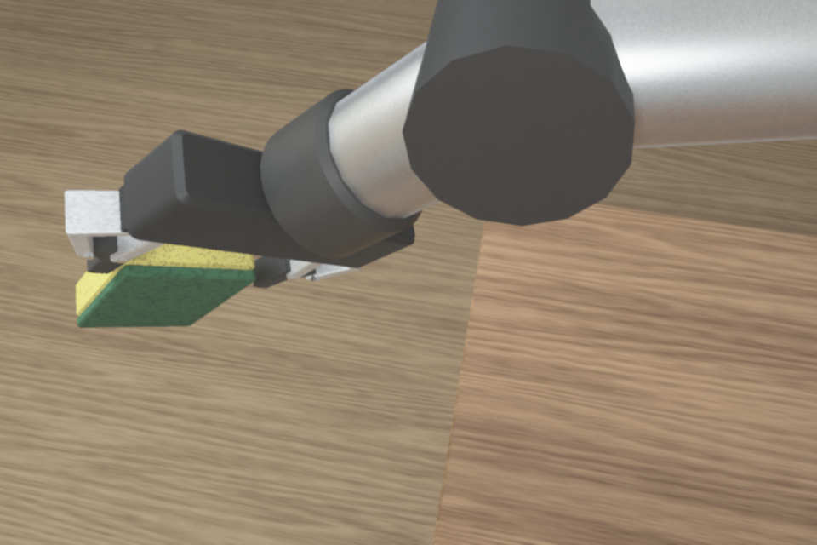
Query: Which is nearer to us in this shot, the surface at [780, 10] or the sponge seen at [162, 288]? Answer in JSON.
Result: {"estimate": "surface at [780, 10]"}
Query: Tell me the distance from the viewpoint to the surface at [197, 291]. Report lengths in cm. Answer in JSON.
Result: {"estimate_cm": 36.4}
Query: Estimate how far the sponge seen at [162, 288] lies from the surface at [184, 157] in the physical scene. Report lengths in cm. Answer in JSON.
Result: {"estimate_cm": 12.0}
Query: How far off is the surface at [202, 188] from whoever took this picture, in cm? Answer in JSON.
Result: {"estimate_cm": 25.2}
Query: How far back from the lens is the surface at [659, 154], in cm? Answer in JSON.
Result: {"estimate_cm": 182.3}
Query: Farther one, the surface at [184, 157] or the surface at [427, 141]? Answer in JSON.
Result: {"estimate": "surface at [184, 157]"}
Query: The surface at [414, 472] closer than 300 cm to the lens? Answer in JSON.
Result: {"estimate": true}
